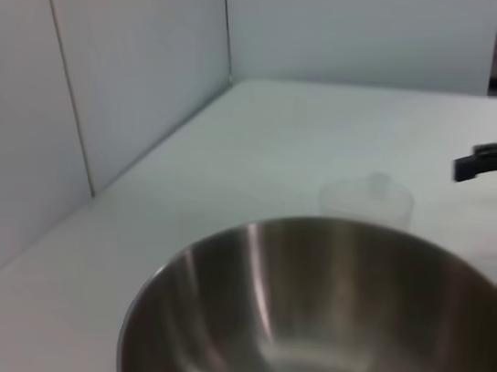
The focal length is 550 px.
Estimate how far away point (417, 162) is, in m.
0.597
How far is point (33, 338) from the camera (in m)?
0.433
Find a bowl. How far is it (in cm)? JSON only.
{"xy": [305, 306], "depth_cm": 39.8}
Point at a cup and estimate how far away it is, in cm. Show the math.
Location: (366, 201)
Edge pixels: (322, 188), (413, 205)
Size in pixels = √((413 - 322)² + (205 - 188)²) = 93 px
True size ≈ 8.7 cm
Distance = focal length · true size / size in pixels = 550 · 8.7 / 93 = 51.5 cm
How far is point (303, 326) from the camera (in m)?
0.398
